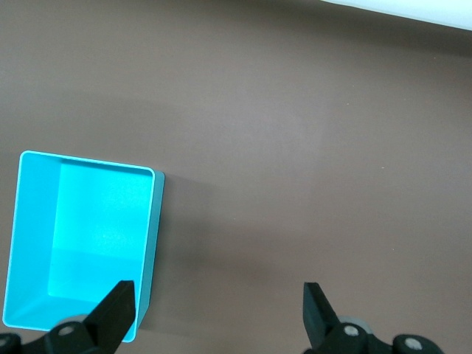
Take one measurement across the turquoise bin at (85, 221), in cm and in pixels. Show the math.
Actual size ~ 32.2 cm
Opposite edges: (74, 316), (93, 160)
Size in pixels = sqrt((93 - 74)**2 + (316 - 160)**2) = 157 px
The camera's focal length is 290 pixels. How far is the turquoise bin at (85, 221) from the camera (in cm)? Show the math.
Depth = focal length * actual size / size in pixels = 290 * 32.2 / 157 = 59.5 cm
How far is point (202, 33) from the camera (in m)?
0.593
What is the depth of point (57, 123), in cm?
60.4
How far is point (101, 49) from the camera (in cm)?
59.6
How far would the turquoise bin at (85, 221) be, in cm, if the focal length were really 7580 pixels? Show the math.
Depth = focal length * actual size / size in pixels = 7580 * 32.2 / 157 = 1554.6 cm
